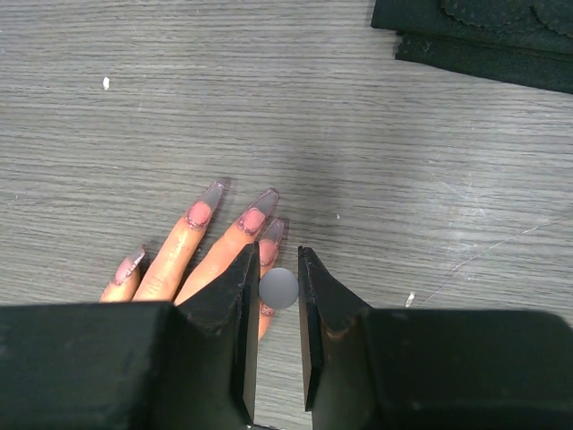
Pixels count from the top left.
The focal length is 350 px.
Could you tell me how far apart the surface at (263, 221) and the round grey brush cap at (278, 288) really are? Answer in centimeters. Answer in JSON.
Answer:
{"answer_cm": 5.5}
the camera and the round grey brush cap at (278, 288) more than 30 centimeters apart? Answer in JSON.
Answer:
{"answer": false}
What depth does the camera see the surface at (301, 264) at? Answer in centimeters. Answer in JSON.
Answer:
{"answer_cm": 13.2}
